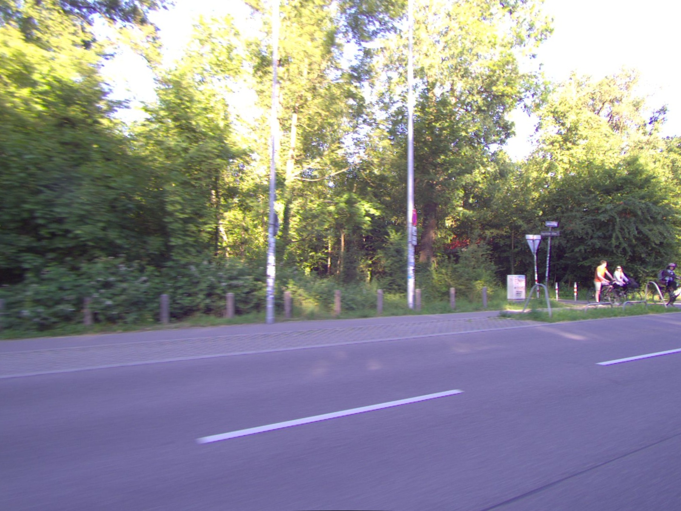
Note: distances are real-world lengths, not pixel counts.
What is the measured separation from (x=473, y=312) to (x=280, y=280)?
246 inches

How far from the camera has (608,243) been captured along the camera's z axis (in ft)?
79.0

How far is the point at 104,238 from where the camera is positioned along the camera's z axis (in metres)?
10.4

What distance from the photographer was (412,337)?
8101 millimetres

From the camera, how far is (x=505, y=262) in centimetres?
3103

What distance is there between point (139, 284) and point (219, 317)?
2.06 meters

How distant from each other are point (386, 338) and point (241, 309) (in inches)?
204

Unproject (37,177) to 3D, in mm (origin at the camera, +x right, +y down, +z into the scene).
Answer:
(-7560, -1875, 10574)

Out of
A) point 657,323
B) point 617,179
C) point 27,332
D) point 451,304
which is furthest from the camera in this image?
point 617,179

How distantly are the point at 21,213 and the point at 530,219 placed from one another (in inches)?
1082

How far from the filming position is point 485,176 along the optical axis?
2248 cm

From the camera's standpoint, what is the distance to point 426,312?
1316 centimetres

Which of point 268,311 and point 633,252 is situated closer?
point 268,311

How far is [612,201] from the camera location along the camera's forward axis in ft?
76.6

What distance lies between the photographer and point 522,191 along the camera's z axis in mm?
29098

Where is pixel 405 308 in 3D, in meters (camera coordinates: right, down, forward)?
(2.22, 1.75, 14.21)

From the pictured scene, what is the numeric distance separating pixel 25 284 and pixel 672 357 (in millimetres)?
12824

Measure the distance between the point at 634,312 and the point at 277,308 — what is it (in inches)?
432

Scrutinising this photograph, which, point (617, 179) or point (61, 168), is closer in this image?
point (61, 168)

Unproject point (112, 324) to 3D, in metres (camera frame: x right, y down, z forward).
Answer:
(-5.18, 1.50, 9.58)

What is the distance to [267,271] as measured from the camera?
42.7ft

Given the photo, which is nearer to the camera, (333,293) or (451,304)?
(333,293)

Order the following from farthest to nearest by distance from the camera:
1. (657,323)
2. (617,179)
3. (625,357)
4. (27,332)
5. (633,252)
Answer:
(633,252), (617,179), (657,323), (27,332), (625,357)
